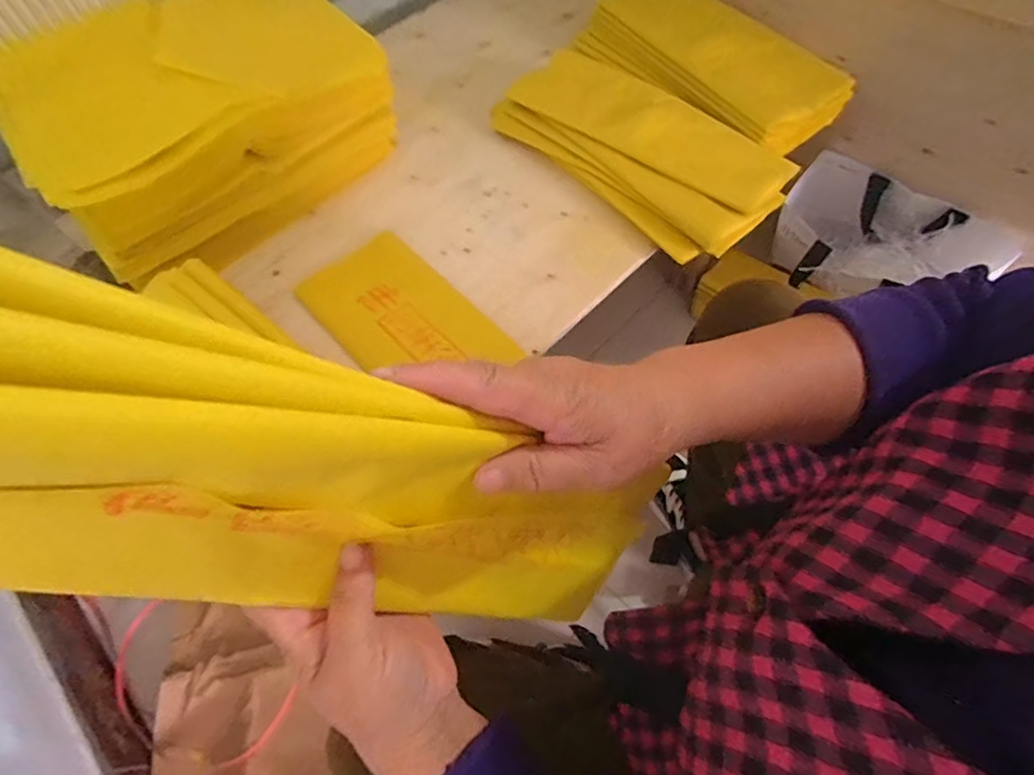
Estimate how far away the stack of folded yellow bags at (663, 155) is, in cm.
68.3
